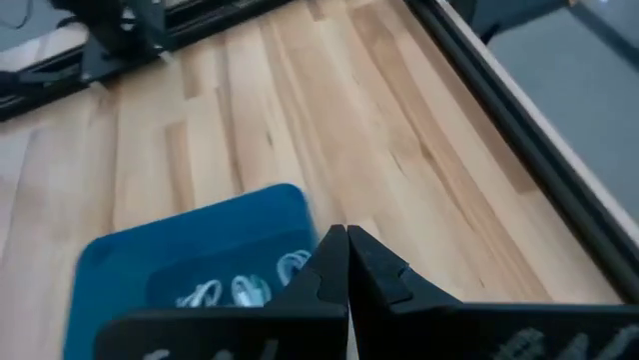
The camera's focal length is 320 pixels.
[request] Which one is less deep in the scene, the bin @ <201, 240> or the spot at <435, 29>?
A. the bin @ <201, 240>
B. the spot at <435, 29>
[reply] A
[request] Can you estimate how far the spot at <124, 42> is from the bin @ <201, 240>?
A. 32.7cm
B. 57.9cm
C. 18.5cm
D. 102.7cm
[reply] A
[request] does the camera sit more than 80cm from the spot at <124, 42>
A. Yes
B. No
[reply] B
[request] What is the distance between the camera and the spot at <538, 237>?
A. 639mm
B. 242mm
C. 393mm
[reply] B
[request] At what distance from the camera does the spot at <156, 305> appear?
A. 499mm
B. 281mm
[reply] B
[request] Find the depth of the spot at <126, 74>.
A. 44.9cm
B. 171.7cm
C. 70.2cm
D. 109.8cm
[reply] A
